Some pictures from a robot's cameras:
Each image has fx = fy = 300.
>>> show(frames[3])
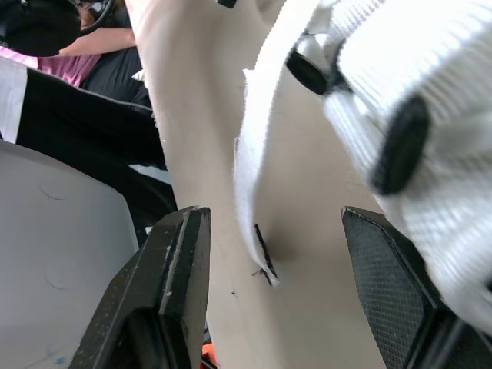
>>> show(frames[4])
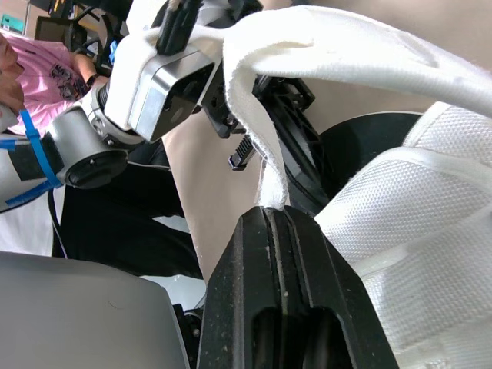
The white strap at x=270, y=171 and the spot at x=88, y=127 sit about 23.9 cm from each other.
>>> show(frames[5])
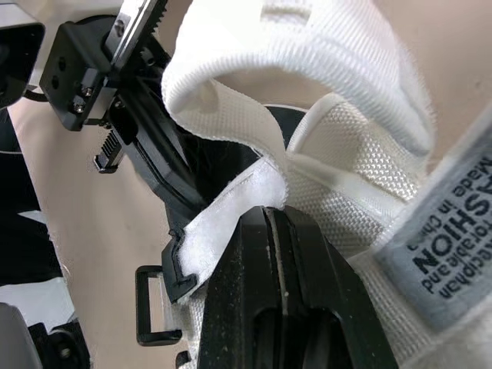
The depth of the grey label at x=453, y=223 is 6.4 cm.
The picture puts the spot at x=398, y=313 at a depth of 6.8 cm.
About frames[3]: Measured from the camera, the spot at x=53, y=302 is 17.0 cm away.
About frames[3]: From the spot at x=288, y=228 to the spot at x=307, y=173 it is 2.2 cm.
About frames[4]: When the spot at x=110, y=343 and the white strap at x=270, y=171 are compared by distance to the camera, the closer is the white strap at x=270, y=171.
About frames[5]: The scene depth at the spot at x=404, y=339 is 6.6 cm.
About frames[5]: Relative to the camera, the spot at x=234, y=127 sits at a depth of 8.0 cm.
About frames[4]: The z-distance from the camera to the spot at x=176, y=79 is 14.5 cm.
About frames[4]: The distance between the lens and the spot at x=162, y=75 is 14.3 cm.
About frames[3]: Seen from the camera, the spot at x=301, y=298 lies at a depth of 10.3 cm.
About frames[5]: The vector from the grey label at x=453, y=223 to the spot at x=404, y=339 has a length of 2.8 cm.
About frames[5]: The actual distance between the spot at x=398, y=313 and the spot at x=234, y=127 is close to 6.0 cm.
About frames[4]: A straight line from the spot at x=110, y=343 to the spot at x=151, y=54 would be 22.3 cm long.
